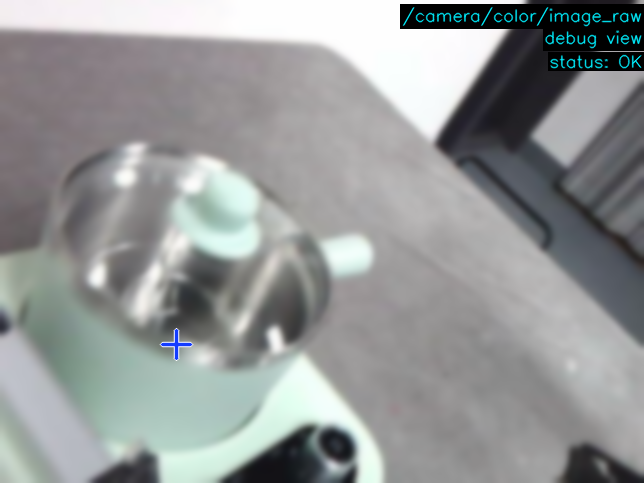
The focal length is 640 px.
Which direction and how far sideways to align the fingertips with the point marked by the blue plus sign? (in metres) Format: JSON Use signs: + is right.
{"right_m": -0.090}
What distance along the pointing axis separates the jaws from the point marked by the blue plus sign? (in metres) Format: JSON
{"value_m": 0.176}
